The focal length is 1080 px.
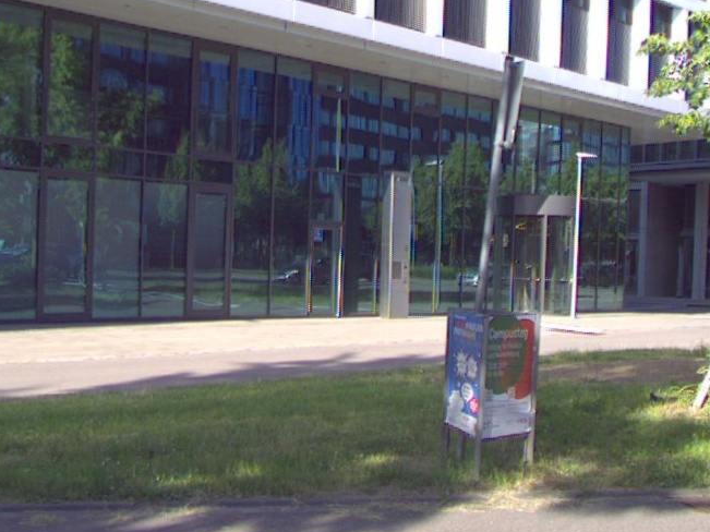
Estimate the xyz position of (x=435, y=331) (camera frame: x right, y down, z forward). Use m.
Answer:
(1.70, 1.41, 24.64)

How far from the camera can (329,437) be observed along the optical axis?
9514 millimetres

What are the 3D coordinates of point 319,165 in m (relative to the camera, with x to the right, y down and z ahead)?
(-0.98, -2.50, 28.16)

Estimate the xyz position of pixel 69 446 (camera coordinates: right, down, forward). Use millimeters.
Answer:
(-2316, 1413, 8530)

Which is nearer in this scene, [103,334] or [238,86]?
[103,334]

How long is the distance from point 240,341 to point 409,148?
39.8ft

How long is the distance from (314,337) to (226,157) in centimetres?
587

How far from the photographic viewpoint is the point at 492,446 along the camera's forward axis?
358 inches

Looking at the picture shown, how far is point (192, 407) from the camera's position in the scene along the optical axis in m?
11.4

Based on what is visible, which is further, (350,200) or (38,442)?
(350,200)

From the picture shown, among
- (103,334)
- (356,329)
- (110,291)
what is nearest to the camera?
(103,334)

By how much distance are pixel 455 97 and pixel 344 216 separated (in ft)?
23.9

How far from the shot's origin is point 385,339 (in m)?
22.2

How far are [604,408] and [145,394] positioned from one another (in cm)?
518

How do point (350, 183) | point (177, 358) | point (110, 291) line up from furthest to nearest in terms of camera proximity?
point (110, 291) → point (350, 183) → point (177, 358)

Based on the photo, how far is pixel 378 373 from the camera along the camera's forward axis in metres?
16.4

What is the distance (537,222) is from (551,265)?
1.63 meters

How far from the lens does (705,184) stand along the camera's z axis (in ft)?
221

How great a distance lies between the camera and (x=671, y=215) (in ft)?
237

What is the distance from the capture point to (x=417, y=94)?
30.9 meters

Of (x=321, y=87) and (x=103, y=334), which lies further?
(x=321, y=87)

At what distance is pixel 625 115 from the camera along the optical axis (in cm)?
3760

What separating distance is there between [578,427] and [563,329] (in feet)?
58.9
